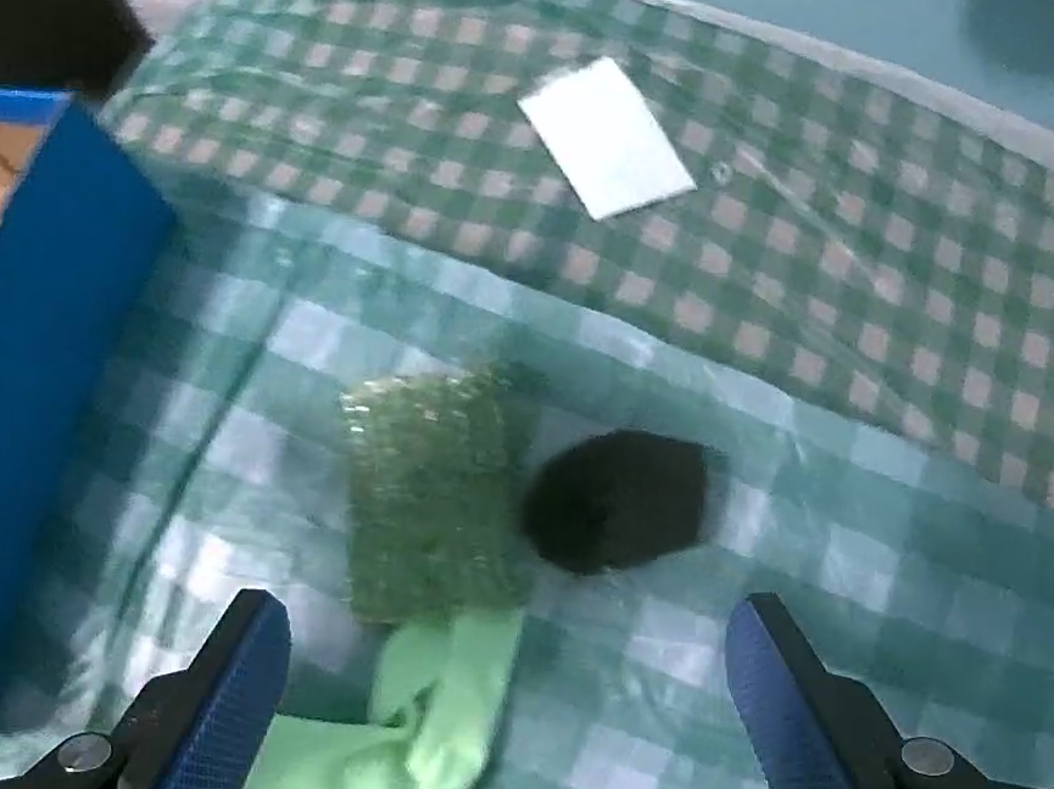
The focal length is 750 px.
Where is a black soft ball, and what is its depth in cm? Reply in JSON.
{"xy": [617, 503], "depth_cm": 26.4}
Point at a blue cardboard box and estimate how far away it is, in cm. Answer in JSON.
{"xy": [42, 357], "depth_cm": 30.1}
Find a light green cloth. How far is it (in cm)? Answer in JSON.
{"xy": [407, 734], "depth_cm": 27.3}
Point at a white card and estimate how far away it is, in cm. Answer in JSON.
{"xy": [608, 138], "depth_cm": 73.4}
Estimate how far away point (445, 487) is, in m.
0.306
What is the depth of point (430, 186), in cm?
76.4
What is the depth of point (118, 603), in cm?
31.5
